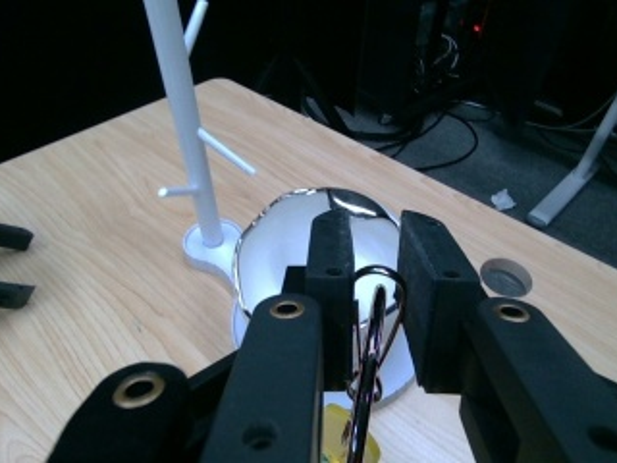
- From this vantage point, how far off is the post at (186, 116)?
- approximately 12.6 inches
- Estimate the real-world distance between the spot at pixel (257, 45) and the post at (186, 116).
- approximately 54.5 inches
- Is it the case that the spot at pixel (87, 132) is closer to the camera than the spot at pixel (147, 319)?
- no
